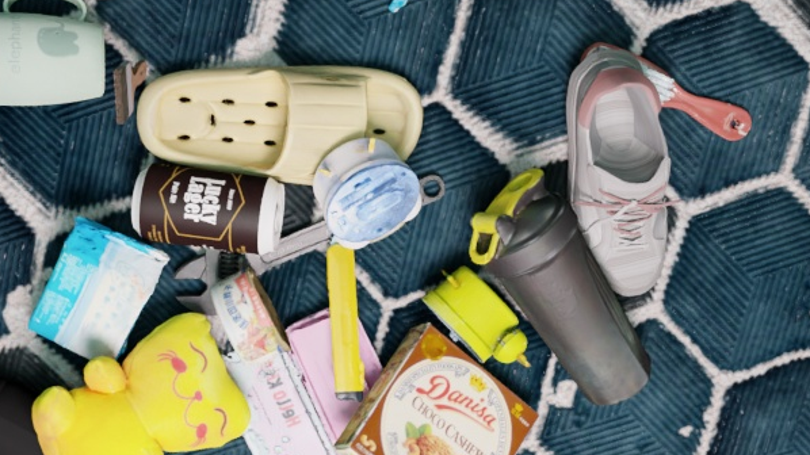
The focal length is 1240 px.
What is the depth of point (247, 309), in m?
1.105
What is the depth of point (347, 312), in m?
1.139
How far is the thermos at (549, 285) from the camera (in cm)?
112.9
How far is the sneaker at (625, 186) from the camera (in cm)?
110.6
